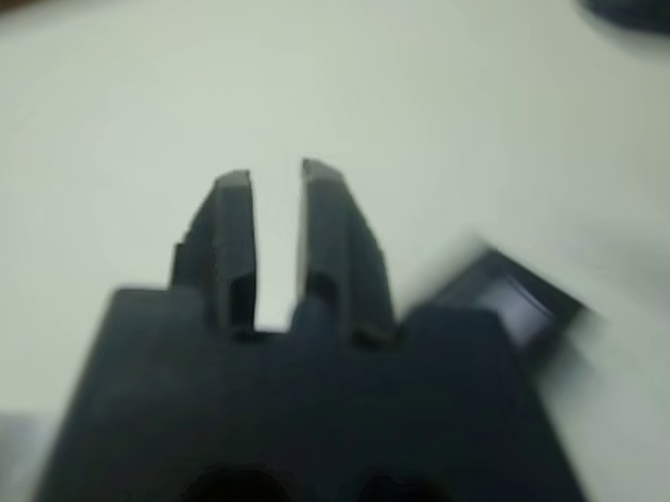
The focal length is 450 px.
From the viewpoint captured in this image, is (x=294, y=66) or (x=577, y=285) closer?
(x=577, y=285)

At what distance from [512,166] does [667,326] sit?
12.0 cm

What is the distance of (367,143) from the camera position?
0.31 meters

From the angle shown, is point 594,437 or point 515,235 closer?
point 594,437

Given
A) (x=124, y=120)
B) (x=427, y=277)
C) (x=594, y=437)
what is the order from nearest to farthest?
1. (x=594, y=437)
2. (x=427, y=277)
3. (x=124, y=120)

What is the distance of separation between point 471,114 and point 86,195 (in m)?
0.27

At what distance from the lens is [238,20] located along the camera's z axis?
441 millimetres

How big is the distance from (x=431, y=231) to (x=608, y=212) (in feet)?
0.33

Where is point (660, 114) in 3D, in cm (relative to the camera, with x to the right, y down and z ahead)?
(22.5, -9.6, 33.5)

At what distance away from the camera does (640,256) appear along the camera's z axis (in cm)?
25.0

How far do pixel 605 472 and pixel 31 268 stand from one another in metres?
0.28

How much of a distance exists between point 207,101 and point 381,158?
0.15 meters

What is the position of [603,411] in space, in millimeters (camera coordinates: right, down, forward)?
(105, 63, 197)

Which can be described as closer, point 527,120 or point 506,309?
point 506,309

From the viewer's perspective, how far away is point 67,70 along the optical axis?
0.38m

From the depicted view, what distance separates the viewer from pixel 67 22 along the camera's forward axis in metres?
0.45

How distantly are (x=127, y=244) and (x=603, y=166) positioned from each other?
0.29 m

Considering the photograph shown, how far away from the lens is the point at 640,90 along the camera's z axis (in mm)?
356

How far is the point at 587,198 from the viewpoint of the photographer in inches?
10.98

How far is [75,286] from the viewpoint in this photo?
0.755 feet

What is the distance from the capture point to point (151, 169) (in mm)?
290

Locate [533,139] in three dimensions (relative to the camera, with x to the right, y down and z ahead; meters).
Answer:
(0.132, -0.076, 0.315)

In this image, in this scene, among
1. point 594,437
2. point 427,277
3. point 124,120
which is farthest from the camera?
point 124,120
